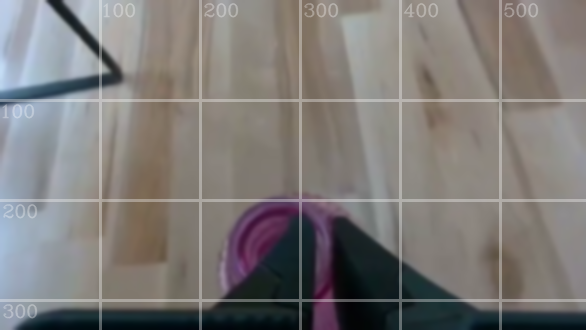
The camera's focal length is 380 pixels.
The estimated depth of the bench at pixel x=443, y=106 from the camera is 25.1 centimetres.
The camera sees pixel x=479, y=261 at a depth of 21.4 centimetres.
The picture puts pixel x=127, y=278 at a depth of 23.6 centimetres.
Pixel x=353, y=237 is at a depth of 9.0 centimetres.
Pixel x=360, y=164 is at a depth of 24.4 centimetres.
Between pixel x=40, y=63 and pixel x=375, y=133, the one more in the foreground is pixel x=375, y=133.
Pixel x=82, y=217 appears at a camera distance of 25.4 centimetres.
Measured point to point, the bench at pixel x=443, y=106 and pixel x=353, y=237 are 19.0 centimetres apart.
